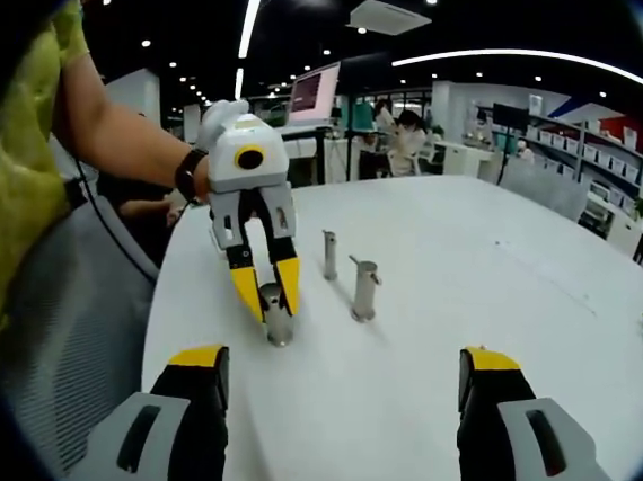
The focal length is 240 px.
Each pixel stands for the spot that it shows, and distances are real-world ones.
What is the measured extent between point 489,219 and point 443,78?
6.222 meters

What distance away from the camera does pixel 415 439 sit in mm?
119

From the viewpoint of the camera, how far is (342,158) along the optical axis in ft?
6.927

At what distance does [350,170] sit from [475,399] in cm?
226.7

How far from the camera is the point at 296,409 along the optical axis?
15.2 centimetres

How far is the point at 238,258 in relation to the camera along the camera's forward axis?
7.64 inches

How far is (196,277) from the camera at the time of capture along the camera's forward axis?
0.307m

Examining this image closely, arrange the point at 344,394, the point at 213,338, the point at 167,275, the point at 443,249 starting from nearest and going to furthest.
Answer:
the point at 344,394 → the point at 213,338 → the point at 167,275 → the point at 443,249

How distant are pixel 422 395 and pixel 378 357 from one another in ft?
0.183

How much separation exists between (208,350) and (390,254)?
307 mm

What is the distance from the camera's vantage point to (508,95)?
3275 millimetres

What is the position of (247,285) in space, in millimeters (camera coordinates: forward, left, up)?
(185, 60, -36)

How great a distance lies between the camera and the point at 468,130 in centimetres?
428.0

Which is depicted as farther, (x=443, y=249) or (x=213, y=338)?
(x=443, y=249)

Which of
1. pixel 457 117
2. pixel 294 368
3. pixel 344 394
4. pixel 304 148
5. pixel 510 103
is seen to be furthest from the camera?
pixel 457 117

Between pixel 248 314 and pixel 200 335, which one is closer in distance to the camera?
pixel 200 335

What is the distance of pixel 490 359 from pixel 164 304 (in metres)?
0.331

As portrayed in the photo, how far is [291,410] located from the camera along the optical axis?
150 millimetres

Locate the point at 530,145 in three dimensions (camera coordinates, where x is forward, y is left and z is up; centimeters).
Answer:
(286.6, -379.9, 180.2)

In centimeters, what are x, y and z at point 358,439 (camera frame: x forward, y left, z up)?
(12.6, -2.4, -14.3)

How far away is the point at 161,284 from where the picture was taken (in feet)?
0.952

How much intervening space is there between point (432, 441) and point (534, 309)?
0.766 feet
